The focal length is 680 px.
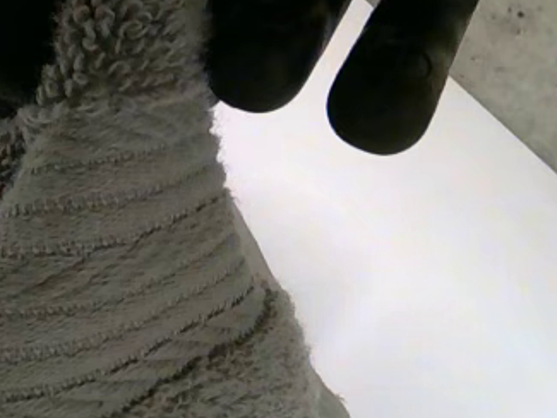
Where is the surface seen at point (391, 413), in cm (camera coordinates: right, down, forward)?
(4.7, 8.8, 31.2)

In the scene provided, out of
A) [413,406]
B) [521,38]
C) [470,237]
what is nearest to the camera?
[413,406]

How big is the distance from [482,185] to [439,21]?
424mm

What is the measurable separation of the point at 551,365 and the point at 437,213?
0.107 metres

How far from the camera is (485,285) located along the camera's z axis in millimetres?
432

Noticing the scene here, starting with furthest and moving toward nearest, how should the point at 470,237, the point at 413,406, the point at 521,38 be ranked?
the point at 521,38 > the point at 470,237 > the point at 413,406

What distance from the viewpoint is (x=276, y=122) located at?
1.365 ft

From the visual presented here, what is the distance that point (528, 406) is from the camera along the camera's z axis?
37.5 centimetres

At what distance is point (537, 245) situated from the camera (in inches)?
20.00

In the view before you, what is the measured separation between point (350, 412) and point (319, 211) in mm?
118

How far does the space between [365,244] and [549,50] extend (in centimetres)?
31.2

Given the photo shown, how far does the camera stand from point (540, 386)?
39.5 centimetres

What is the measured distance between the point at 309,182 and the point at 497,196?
194 millimetres

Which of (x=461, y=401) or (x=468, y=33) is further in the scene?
(x=468, y=33)

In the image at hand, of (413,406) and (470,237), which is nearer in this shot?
(413,406)

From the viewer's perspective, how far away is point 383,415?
0.308 meters

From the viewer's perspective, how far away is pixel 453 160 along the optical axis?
1.722 feet

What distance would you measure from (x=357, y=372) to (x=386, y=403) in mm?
18

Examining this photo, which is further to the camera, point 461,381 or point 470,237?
point 470,237

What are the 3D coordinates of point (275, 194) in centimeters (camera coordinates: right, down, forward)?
(-0.3, -0.8, 36.7)

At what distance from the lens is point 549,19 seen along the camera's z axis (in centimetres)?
58.8

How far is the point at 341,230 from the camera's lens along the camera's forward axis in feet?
1.255

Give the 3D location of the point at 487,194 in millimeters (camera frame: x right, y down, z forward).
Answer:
(148, -12, 518)
